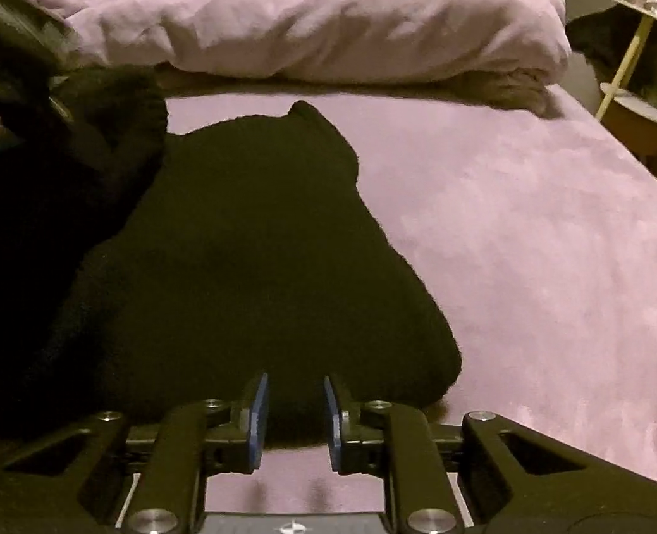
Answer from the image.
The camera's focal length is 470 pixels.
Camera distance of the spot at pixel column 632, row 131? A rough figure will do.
Roughly 165cm.
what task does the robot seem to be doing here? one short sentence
it seems to be reaching for some dark fabric on a bed, maybe to pick it up or fold it.
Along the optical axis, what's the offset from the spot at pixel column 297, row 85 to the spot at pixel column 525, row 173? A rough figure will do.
Roughly -13cm.
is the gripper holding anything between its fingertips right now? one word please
no
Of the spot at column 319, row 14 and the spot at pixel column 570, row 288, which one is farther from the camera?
The spot at column 319, row 14.
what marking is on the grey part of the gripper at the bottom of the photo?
a white four-pointed star shape
